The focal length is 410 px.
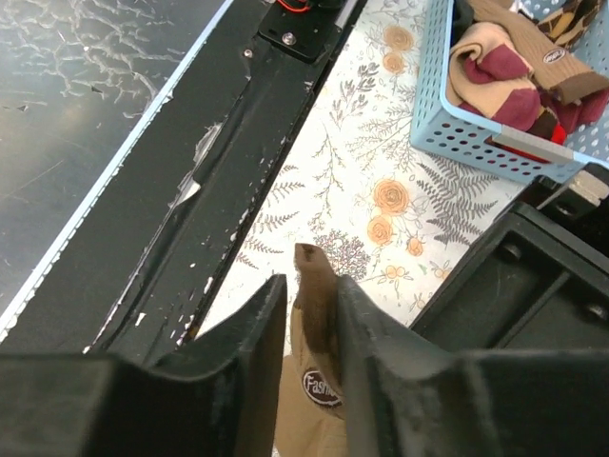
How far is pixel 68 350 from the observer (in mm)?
314

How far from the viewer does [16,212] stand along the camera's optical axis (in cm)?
33.9

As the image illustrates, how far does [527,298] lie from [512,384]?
0.116 meters

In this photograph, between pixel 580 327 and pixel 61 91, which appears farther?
pixel 61 91

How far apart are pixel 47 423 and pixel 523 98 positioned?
1.564 feet

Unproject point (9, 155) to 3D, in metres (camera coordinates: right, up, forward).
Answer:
(-0.252, 0.062, 0.353)

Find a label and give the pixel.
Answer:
(322, 386)

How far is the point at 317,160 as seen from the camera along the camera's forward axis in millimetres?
422

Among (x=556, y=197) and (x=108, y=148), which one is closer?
(x=556, y=197)

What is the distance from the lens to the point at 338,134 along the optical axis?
1.437 ft

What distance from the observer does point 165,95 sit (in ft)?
1.325

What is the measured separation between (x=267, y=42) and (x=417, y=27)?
0.201m

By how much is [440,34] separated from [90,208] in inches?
15.21

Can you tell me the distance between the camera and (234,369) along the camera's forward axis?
0.067 m

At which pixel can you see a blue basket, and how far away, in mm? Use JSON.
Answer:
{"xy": [476, 133], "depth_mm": 402}

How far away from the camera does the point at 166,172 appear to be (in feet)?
1.240

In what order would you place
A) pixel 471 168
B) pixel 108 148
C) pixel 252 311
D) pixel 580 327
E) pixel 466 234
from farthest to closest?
pixel 471 168
pixel 466 234
pixel 108 148
pixel 580 327
pixel 252 311

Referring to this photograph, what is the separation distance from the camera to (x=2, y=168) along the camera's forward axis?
0.348 metres

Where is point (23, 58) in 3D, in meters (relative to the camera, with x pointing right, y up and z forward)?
(-0.261, 0.158, 0.385)
